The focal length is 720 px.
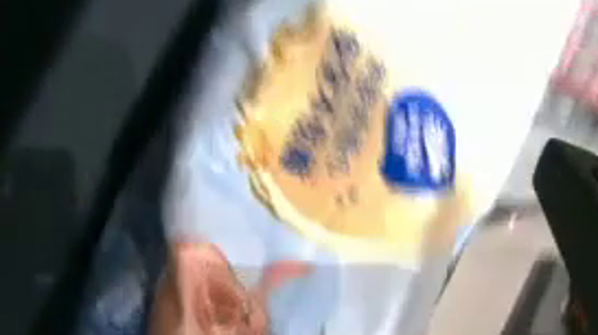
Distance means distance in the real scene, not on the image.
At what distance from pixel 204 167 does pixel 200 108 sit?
0.016 meters

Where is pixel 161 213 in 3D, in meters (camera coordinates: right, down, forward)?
(-0.032, 0.011, 0.163)

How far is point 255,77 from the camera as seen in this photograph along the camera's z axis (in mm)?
163

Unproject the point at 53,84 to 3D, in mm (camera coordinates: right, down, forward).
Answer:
(-96, -32, 273)

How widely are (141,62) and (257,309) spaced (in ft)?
0.519

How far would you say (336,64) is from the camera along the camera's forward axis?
0.157 m

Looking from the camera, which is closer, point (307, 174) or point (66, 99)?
point (307, 174)

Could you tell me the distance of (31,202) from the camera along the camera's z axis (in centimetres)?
26.2

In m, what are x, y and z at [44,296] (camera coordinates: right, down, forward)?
(-0.093, 0.048, 0.253)

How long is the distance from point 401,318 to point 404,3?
0.067 m

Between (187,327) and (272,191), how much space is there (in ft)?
0.111

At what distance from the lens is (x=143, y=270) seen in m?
0.164

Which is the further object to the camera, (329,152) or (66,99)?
(66,99)

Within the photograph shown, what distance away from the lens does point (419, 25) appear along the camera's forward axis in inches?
6.22

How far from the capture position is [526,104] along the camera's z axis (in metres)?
0.168

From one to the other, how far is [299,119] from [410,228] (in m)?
0.033

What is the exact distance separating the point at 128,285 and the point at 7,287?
0.108m

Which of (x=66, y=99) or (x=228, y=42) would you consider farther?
(x=66, y=99)

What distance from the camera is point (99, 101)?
0.274 metres

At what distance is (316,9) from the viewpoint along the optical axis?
16.1 cm

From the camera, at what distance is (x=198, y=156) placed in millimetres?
160
